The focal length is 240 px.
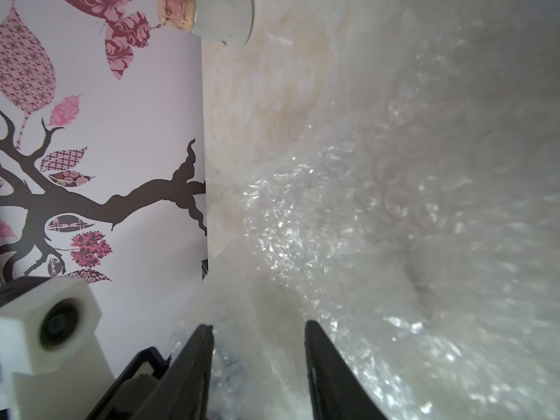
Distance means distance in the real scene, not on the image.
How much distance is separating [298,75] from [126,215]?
51.7 cm

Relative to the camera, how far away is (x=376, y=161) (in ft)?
0.630

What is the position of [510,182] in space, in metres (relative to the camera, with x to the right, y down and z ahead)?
(0.116, -0.013, 0.133)

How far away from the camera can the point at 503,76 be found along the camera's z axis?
0.424 feet

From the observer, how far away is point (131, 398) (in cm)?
13.4

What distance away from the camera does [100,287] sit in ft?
1.846

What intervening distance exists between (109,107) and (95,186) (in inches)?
6.48

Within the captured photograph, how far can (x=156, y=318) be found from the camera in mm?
666

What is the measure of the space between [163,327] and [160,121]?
1.791ft

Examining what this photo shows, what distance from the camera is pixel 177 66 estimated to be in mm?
522

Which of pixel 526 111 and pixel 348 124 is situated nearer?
pixel 526 111

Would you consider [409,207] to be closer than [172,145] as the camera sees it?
Yes

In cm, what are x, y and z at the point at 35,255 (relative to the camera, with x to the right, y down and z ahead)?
(-53.2, 9.3, 47.1)

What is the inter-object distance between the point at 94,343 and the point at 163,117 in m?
0.514

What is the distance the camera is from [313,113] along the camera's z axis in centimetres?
24.2

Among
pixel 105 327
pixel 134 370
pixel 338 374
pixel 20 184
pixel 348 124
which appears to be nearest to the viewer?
pixel 338 374

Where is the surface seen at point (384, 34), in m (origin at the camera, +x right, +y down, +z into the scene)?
(0.073, -0.117, 0.175)

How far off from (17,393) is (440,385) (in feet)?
0.785

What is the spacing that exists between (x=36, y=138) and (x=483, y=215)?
26.23 inches

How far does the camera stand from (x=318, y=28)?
8.79 inches

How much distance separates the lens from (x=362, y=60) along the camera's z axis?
0.190m

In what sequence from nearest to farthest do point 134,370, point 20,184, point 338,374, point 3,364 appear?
point 338,374 → point 3,364 → point 134,370 → point 20,184

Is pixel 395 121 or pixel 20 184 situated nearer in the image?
pixel 395 121
